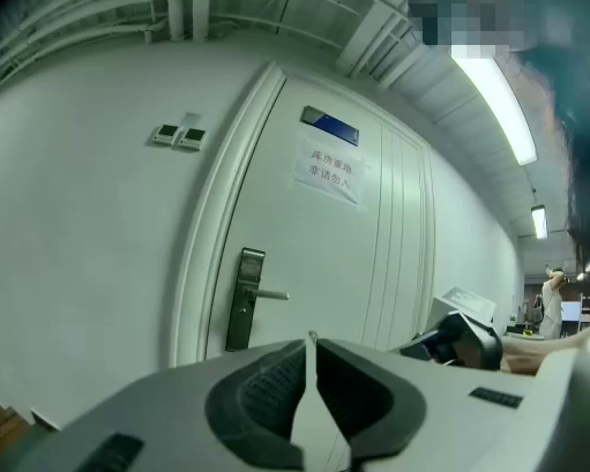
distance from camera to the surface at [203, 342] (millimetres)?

452 mm

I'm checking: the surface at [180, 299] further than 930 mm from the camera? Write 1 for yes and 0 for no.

0

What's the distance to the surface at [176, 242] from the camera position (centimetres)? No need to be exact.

48 cm

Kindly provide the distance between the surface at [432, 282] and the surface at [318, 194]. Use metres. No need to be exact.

0.74 m

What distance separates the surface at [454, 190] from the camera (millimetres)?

1024 mm

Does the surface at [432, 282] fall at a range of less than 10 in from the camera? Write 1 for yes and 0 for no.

0

